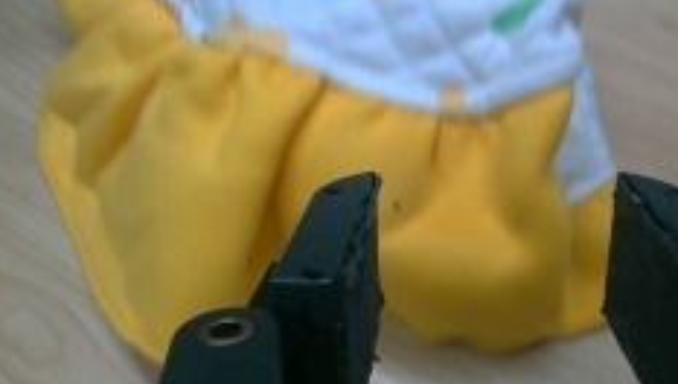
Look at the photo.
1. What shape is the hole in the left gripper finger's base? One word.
Round
2. Tell me the distance from the viewpoint to the yellow cloth near [187, 158]. Answer in inches. Digits only.
6.2
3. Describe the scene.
A piece of fabric with a gathered yellow ruffle and a white quilted section lies on a light wood-look surface. Two dark gripper fingers reach in from the bottom and right of the view, open in front of the cloth. The picture is somewhat blurry.
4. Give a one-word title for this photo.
Ruffle
